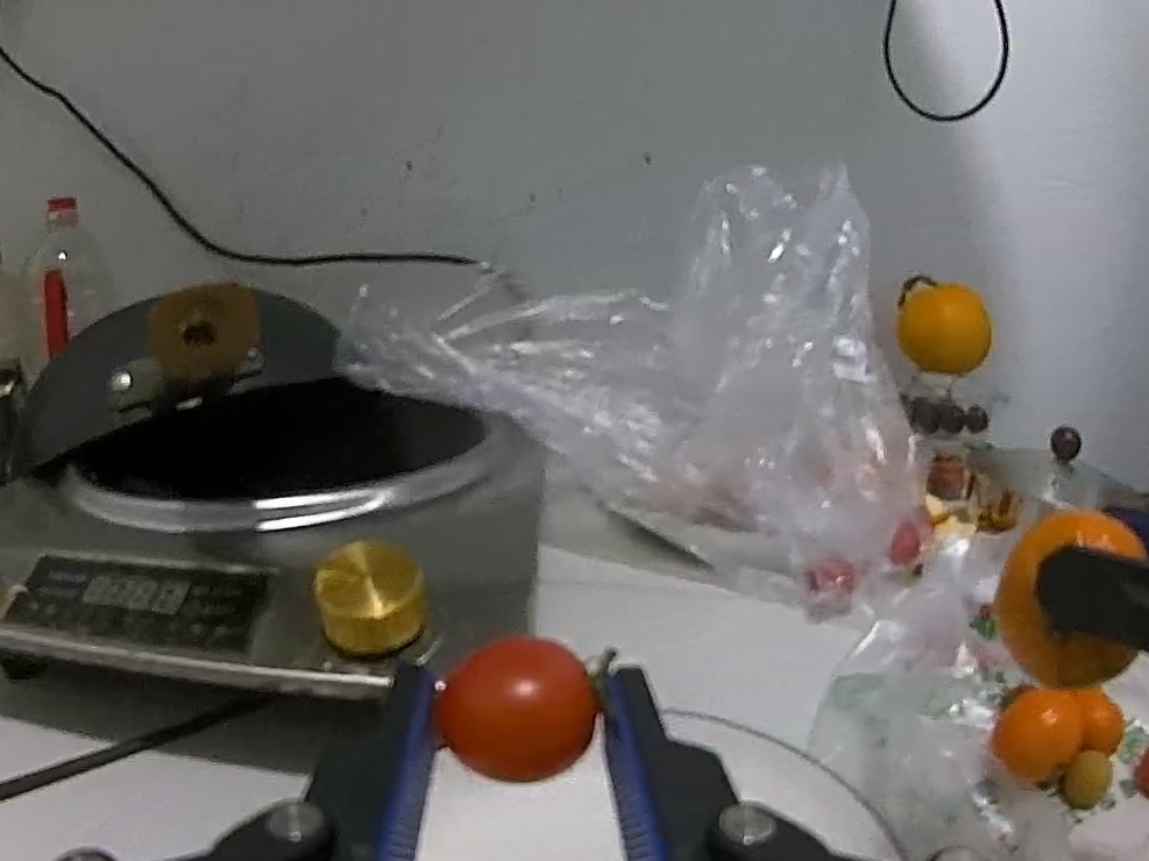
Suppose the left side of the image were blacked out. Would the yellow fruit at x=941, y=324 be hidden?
no
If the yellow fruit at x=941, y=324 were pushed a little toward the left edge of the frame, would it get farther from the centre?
no
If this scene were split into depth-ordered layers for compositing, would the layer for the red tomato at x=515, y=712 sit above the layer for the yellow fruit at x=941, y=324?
yes
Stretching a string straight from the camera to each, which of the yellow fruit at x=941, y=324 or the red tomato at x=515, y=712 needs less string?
the red tomato
